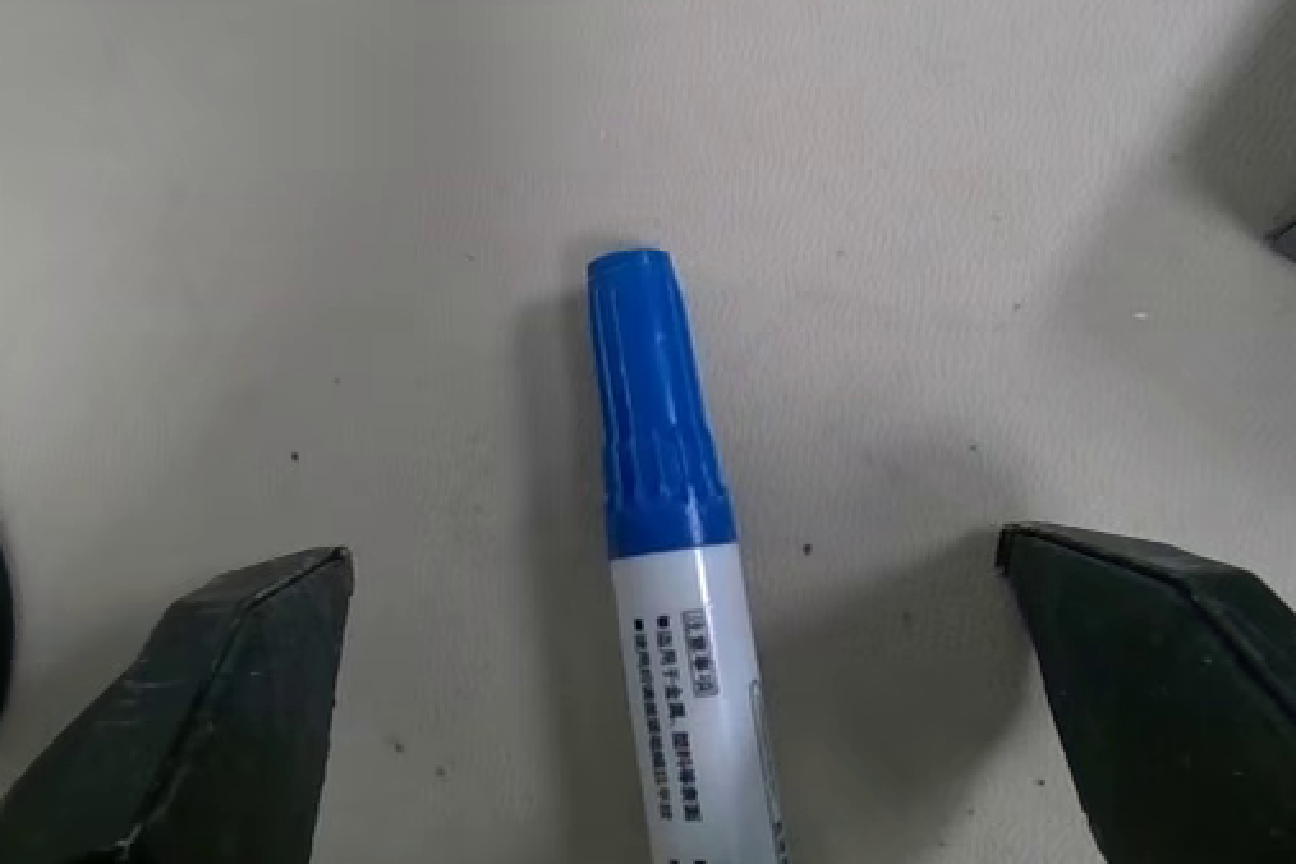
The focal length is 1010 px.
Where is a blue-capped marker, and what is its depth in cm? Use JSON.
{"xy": [686, 686], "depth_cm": 9.7}
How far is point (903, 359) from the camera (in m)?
0.11
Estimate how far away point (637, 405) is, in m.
0.10
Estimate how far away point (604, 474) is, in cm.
10.6
